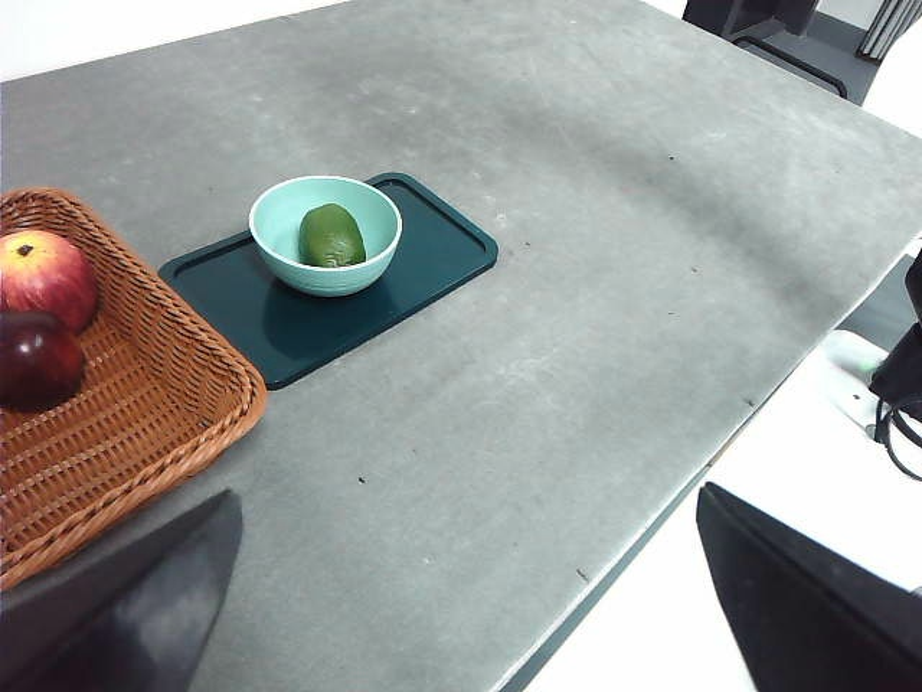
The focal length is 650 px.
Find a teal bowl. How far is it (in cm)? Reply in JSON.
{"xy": [277, 212], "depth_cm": 55.2}
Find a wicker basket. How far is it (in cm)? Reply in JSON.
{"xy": [167, 395], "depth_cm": 46.3}
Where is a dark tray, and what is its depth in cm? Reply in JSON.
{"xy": [290, 332], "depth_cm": 52.6}
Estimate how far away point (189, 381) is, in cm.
44.8
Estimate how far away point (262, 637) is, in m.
0.38
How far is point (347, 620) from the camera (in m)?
0.39
